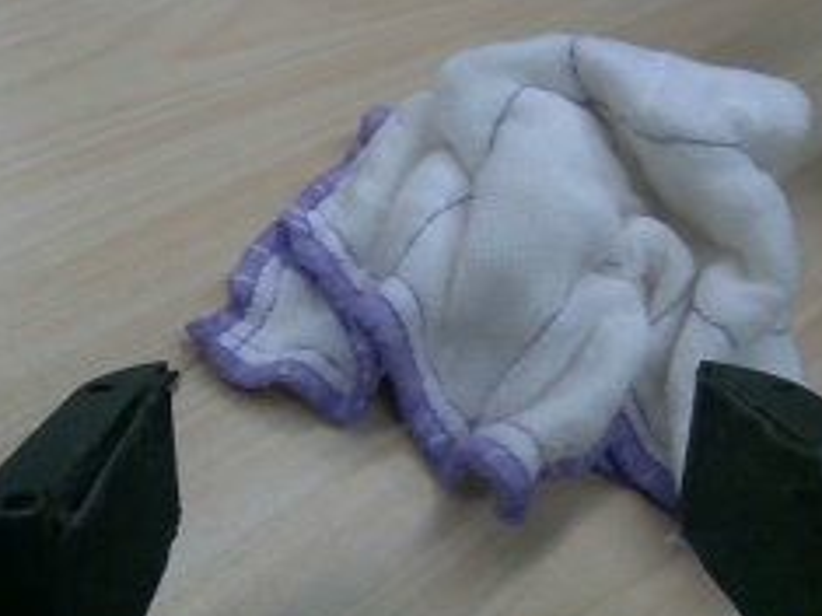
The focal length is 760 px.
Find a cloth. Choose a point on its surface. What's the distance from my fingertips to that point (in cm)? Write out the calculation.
Where the fingertips would meet: at (435, 404), depth ~ 11.4 cm
Cloth: at (536, 253), depth ~ 13.7 cm
Forward = object depth - fingertip depth = 13.7 - 11.4 = 2.3 cm
Right of the fingertips ~ 2.0 cm
Down from the fingertips ~ -2.6 cm
Total distance = sqrt(forward**2 + right**2 + down**2) = sqrt(2.3**2 + 2.0**2 + (-2.6)**2) = 4.0 cm
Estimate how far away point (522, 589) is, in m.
0.14
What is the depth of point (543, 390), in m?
0.14
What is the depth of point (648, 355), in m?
0.14
